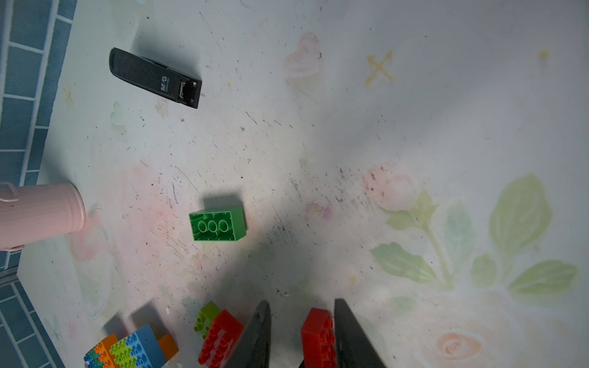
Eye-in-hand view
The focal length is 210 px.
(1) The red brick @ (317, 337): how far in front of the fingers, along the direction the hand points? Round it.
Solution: 0.05m
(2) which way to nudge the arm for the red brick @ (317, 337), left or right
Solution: right
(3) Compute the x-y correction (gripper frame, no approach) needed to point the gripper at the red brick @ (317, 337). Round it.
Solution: right by 0.02m / down by 0.11m
